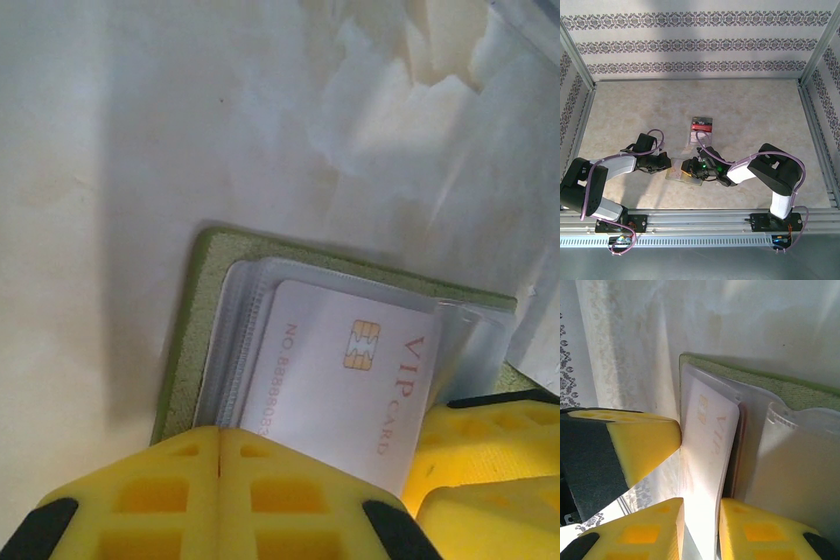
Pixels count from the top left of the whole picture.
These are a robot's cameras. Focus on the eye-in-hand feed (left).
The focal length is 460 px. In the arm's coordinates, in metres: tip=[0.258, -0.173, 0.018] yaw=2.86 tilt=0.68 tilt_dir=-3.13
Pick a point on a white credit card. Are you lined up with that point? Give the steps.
White credit card: at (345, 378)
Spot straight below the gripper: (196, 433)
Error right in the image ≈ 0.032 m
Error up in the image ≈ 0.008 m
Image right, in the arm's axes = (cos(yaw), sin(yaw)) = (cos(2.86), sin(2.86)) = (-0.961, 0.278)
Image up, in the arm's axes = (-sin(yaw), cos(yaw)) = (-0.278, -0.961)
Move = error right × image right + error up × image up = 0.032 × (-0.961, 0.278) + 0.008 × (-0.278, -0.961) = (-0.033, 0.001) m
New position = tip + move = (0.258, -0.173) + (-0.033, 0.001) = (0.225, -0.172) m
Length of the move = √((-0.033)² + 0.001²) = 0.033 m
Lined up (within 0.02 m)? 0.033 ≥ 0.02, so no
